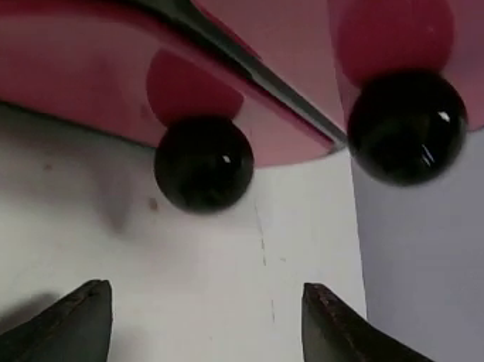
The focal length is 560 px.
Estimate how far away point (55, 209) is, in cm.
16.0
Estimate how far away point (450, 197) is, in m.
0.57
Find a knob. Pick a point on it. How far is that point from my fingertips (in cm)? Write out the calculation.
Where the fingertips would meet: at (204, 294), depth ≈ 14.9 cm
Knob: at (409, 119), depth ≈ 13.8 cm
Ahead = object depth − fingertip depth = 13.8 − 14.9 = -1.1 cm
Right of the fingertips ≈ 5.1 cm
Down from the fingertips ≈ -4.5 cm
Total distance = √(ahead² + right² + down²) = √((-1.1)² + 5.1² + (-4.5)²) = 6.9 cm
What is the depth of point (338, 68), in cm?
13.5
